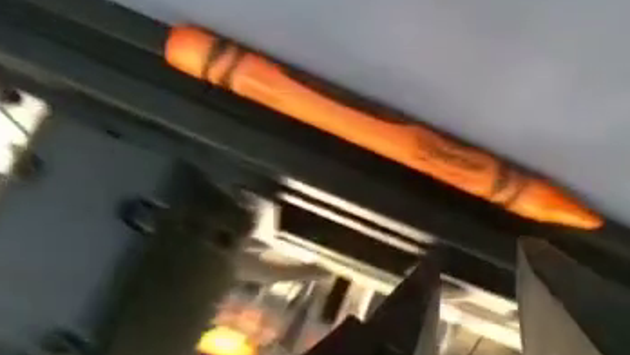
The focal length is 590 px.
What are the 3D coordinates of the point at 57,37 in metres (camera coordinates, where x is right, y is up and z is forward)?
(-0.044, 0.025, 0.110)

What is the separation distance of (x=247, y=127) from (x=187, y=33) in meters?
0.021

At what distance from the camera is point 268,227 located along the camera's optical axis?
0.429ft

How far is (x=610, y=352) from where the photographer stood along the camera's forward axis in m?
0.059

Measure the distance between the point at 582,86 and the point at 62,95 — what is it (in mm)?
90

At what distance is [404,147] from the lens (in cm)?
10.0

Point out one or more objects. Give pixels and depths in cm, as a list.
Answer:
- orange crayon (375,129): 10.0 cm

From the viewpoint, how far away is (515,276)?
0.340ft

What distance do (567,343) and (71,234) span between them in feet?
0.270

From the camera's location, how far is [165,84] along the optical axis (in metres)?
0.109

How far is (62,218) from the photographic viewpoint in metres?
0.108

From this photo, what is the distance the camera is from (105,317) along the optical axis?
0.344 feet

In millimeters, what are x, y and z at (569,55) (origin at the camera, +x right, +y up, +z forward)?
(30, 15, 66)

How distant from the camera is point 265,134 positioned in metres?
0.112

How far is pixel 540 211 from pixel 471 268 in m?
0.017
